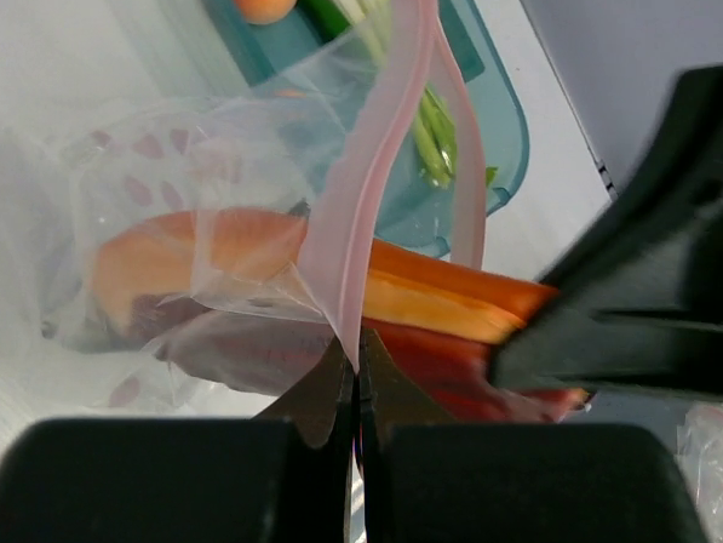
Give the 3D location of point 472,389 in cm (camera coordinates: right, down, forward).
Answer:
(3.7, 3.9, 15.5)

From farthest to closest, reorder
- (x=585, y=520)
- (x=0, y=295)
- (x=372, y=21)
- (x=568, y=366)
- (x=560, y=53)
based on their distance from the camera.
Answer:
(x=560, y=53), (x=372, y=21), (x=0, y=295), (x=568, y=366), (x=585, y=520)

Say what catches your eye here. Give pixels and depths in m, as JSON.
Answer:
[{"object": "dark green chili", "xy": [325, 10], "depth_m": 0.460}]

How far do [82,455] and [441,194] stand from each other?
531mm

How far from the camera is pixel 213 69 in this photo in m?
0.425

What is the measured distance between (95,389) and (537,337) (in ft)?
1.133

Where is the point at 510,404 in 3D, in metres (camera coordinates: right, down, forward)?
(0.049, 0.044, 0.155)

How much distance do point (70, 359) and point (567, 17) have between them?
745 millimetres

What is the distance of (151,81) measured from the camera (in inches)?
15.72

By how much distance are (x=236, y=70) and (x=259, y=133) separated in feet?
0.282

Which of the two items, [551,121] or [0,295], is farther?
[551,121]

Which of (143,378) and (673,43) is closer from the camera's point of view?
(143,378)

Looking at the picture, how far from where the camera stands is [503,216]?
59.3 centimetres

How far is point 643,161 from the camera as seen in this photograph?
0.159 metres

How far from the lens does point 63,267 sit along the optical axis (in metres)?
0.356

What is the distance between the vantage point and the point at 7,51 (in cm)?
35.1

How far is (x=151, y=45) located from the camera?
15.76 inches

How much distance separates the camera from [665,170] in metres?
0.148
